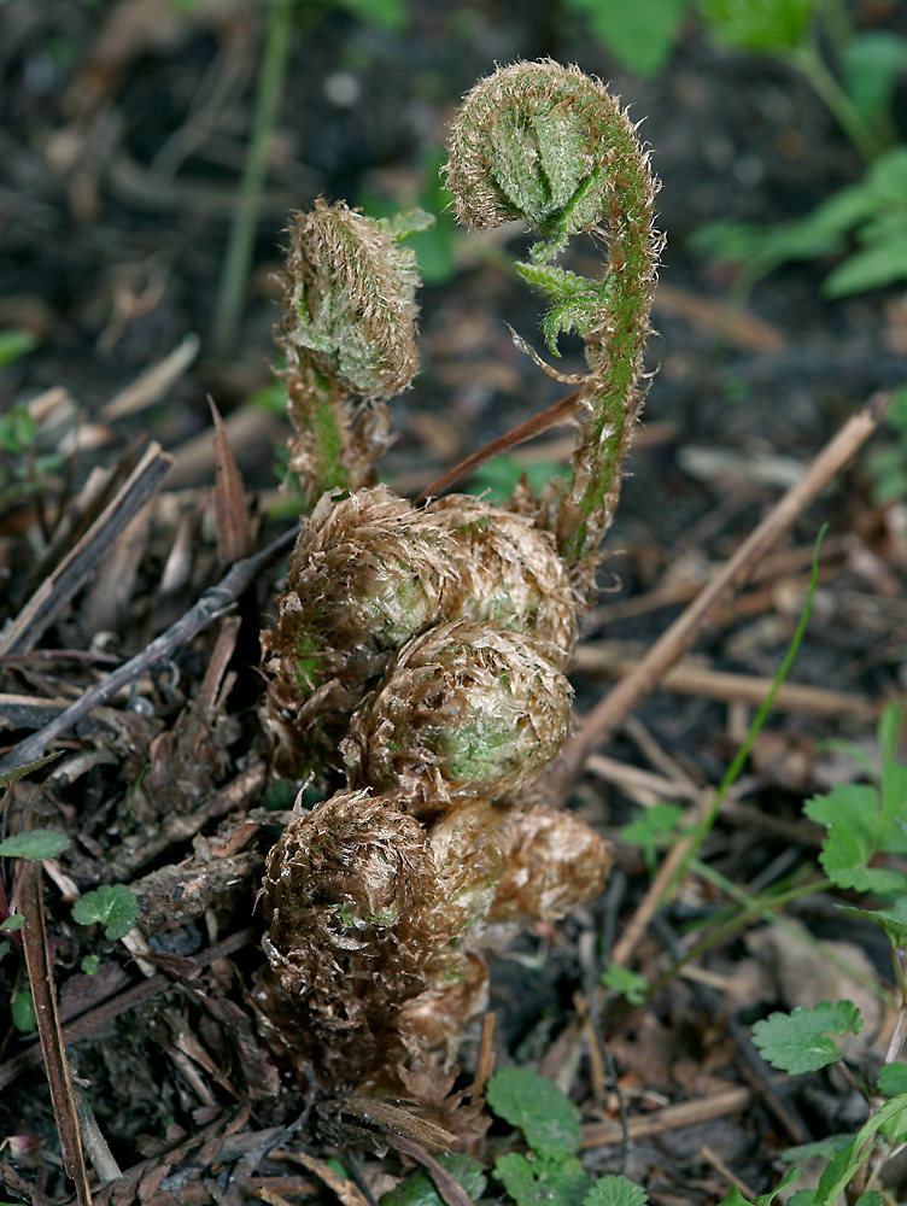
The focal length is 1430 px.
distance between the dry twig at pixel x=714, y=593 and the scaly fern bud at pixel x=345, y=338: 3.7 inches
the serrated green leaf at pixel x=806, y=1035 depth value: 7.8 inches
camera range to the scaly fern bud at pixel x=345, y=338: 7.6 inches
